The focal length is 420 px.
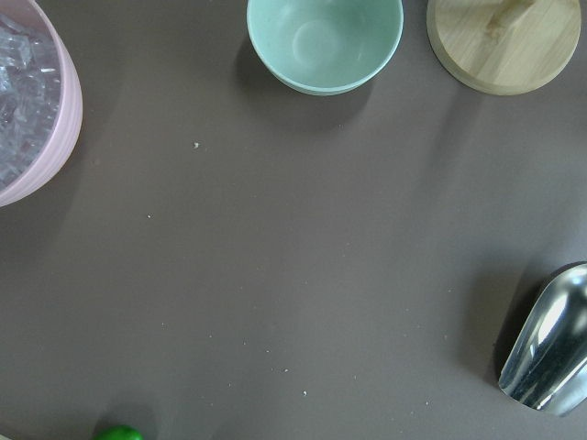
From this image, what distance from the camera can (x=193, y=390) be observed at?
39.5 cm

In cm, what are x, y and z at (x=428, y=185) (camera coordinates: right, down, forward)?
(13.0, -3.2, 41.0)

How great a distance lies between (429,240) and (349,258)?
0.079m

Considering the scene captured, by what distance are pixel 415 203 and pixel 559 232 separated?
140 millimetres

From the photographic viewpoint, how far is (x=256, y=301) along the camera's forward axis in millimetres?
401

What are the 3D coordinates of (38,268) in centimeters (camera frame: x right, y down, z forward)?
(-24.4, 4.7, 40.3)

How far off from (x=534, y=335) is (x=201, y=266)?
0.310 m

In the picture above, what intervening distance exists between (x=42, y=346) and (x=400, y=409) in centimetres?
34.0

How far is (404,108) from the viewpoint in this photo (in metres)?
0.416

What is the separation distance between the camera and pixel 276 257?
1.327 feet

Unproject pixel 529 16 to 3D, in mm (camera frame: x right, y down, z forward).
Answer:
(229, -197, 411)

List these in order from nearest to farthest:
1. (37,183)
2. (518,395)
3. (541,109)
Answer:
(37,183) → (518,395) → (541,109)

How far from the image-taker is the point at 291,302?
0.401 meters

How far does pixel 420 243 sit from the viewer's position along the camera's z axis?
15.98 inches

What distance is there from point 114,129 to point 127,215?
8.6cm

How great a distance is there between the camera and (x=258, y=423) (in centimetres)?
39.3

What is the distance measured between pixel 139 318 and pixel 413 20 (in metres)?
0.395

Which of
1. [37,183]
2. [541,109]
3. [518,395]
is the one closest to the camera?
[37,183]

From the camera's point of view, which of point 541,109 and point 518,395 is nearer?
point 518,395

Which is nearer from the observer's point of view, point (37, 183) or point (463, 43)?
point (37, 183)

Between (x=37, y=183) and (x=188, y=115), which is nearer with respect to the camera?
(x=37, y=183)

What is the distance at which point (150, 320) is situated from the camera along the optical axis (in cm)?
39.9

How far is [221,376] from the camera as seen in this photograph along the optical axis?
0.396 m
